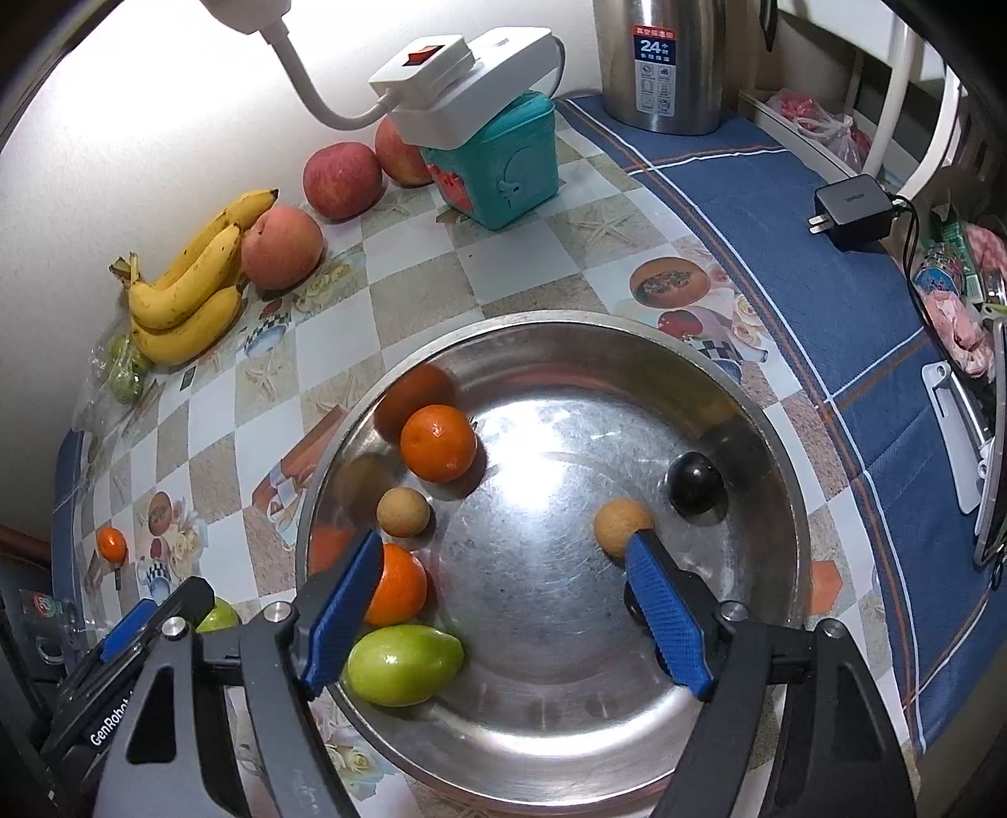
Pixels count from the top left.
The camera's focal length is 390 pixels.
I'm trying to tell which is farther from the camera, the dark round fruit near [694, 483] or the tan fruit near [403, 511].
the tan fruit

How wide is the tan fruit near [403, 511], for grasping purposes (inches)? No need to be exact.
around 1 inch

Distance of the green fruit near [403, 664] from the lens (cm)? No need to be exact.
around 14 centimeters

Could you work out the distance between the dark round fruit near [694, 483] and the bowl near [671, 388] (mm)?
around 46 millimeters

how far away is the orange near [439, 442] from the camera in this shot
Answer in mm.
around 170 millimeters

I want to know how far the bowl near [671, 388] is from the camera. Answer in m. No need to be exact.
around 0.17 meters

